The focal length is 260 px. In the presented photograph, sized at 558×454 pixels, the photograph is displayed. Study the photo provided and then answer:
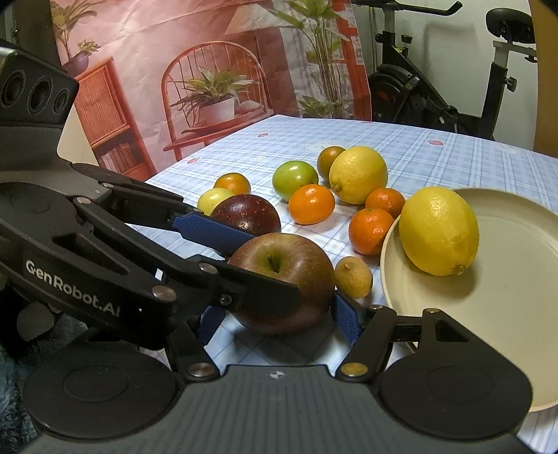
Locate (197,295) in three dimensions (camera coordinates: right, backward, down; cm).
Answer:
(-2.6, -8.2, 2.1)

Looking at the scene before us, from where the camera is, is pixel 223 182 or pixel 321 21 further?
pixel 321 21

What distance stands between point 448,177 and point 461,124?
0.800 m

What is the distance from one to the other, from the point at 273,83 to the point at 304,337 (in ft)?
3.227

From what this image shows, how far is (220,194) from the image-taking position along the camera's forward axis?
24.5 cm

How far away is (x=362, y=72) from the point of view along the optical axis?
969 mm

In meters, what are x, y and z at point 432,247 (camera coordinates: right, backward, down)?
(0.094, -0.138, 0.009)

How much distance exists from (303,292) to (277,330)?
1.17 inches

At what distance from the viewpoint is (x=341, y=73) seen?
3.122ft

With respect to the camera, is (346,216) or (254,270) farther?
(346,216)

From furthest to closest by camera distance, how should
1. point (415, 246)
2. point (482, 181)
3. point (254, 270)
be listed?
point (482, 181)
point (415, 246)
point (254, 270)

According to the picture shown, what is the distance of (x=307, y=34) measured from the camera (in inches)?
32.30

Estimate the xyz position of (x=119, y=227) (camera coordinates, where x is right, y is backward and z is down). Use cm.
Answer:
(-5.8, -8.5, -0.2)

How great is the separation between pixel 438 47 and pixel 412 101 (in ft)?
1.264

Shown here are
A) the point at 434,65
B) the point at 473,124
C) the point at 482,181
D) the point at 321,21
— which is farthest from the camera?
the point at 434,65

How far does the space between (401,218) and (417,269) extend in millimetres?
37

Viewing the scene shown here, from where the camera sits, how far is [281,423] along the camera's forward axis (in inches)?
1.56

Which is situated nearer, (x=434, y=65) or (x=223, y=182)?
(x=223, y=182)

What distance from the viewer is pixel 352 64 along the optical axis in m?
0.939

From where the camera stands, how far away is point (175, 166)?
0.506 m

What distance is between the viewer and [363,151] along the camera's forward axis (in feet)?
0.752

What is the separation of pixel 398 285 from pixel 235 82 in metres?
0.940

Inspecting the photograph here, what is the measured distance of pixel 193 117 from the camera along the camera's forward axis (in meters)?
0.862
